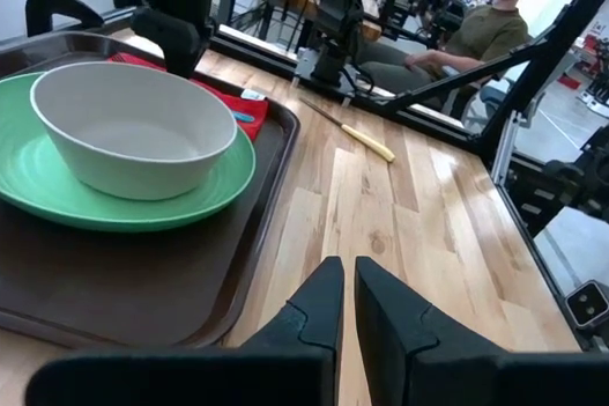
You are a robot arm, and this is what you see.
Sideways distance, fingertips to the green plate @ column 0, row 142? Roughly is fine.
Close to 288 mm to the left.
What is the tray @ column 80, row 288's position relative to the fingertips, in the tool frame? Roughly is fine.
Shift 182 mm to the left, 88 mm down and 135 mm forward.
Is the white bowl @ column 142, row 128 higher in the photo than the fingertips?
Yes.
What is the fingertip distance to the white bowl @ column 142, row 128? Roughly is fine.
Close to 372 mm.
